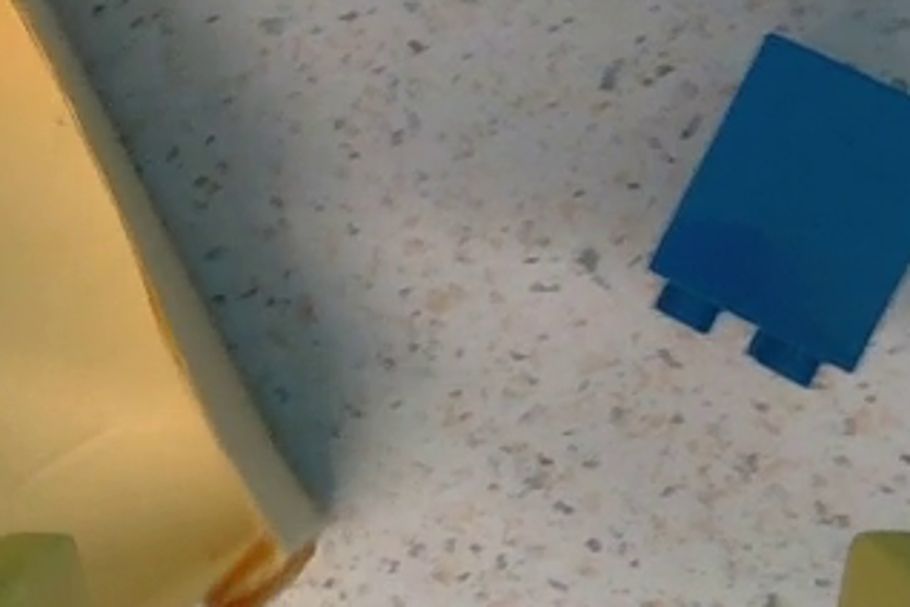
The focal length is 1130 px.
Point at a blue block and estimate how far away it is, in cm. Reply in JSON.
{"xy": [799, 224], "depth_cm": 15.5}
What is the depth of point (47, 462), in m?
0.203
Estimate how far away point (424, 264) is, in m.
0.197
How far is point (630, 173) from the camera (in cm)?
19.2
